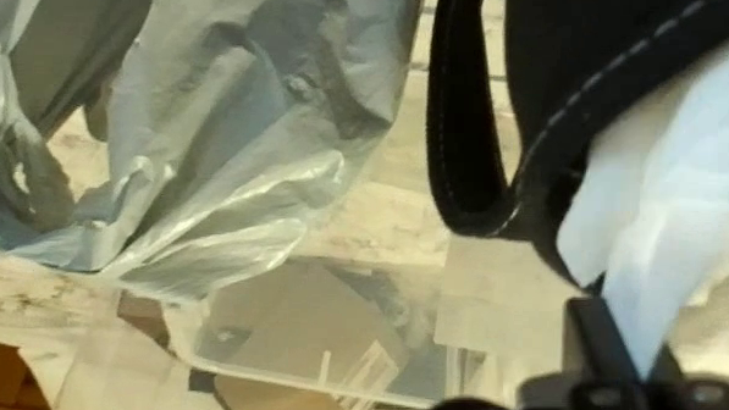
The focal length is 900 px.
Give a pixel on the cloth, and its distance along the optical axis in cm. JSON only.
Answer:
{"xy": [701, 142], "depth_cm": 15.0}

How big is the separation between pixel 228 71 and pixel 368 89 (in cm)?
5.1

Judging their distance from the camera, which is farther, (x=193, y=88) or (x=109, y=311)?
(x=109, y=311)

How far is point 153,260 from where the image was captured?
12.56 inches

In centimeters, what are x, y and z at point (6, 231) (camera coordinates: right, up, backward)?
(-12.6, -1.0, -33.2)

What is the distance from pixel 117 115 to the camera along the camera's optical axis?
29.4 centimetres

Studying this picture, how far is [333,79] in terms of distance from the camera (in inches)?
12.69

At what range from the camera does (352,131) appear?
12.79 inches

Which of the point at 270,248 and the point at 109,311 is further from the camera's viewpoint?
the point at 109,311

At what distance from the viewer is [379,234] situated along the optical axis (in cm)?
112.7

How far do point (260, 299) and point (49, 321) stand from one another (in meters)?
0.472

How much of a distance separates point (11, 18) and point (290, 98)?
0.299 ft

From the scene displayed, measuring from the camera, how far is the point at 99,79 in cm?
34.1

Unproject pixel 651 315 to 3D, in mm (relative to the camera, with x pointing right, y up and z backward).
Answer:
(49, -19, -149)

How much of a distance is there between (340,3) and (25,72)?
109mm

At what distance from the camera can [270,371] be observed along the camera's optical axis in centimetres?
106.9

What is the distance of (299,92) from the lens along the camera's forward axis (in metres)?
0.314
